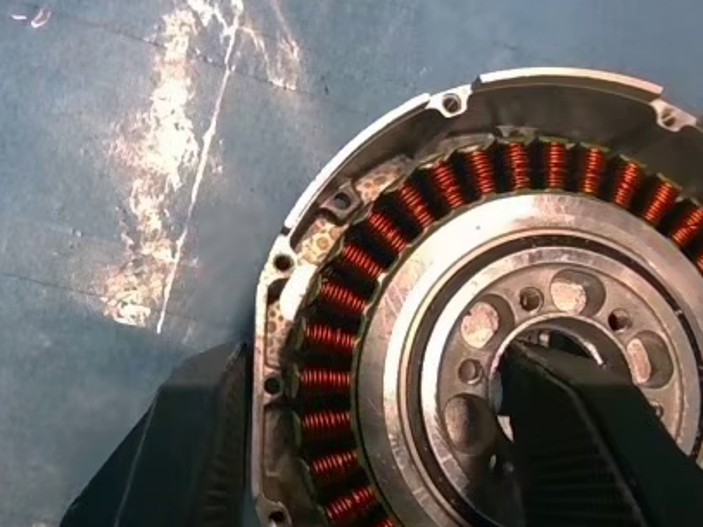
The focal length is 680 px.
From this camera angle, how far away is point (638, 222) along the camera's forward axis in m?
0.118

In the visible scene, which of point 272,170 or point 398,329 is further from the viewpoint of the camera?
point 272,170

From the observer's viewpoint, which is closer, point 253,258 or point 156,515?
point 156,515

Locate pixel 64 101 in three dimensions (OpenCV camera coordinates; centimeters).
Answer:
(-5.5, -3.1, 12.7)

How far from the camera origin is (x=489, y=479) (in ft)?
0.350

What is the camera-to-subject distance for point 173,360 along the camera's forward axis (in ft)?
0.415

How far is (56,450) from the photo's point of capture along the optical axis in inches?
4.63

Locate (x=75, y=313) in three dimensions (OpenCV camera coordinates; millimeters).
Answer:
(-51, 9, 122)

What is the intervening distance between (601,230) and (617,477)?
56 millimetres

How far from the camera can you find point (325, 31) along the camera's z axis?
0.150 m

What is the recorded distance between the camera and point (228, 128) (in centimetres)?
13.8

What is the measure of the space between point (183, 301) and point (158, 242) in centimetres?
1.2

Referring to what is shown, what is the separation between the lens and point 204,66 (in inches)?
5.46

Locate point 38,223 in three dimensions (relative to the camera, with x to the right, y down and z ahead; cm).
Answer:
(-5.8, -0.7, 12.2)

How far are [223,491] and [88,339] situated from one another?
0.195 feet

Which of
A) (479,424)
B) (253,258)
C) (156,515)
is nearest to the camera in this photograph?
(156,515)

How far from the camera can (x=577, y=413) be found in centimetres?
7.9

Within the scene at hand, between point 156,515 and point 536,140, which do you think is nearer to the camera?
point 156,515

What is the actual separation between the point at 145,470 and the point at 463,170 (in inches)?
2.79

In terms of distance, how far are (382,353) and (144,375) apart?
4.7 cm

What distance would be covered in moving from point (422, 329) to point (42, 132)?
0.260ft

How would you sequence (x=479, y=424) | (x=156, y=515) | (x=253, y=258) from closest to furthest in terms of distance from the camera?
1. (x=156, y=515)
2. (x=479, y=424)
3. (x=253, y=258)

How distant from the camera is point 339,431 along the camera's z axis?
0.348 feet
